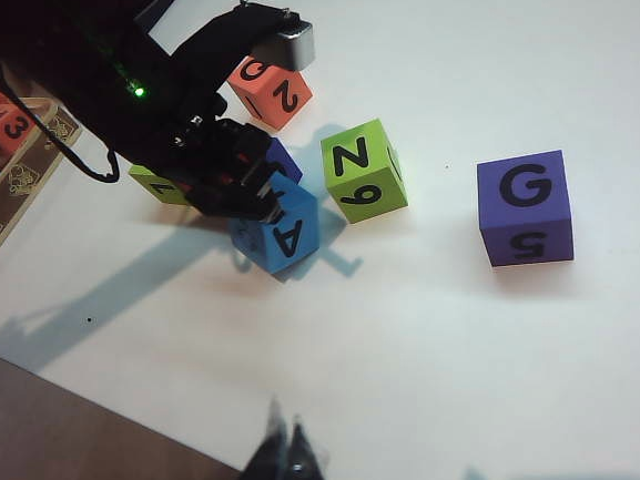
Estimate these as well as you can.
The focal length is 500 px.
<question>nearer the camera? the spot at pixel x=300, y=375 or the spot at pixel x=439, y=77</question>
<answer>The spot at pixel x=300, y=375.</answer>
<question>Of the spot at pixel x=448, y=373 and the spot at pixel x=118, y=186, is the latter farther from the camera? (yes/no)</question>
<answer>Yes.</answer>
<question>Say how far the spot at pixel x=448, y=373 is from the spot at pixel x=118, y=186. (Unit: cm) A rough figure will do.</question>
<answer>42 centimetres.</answer>
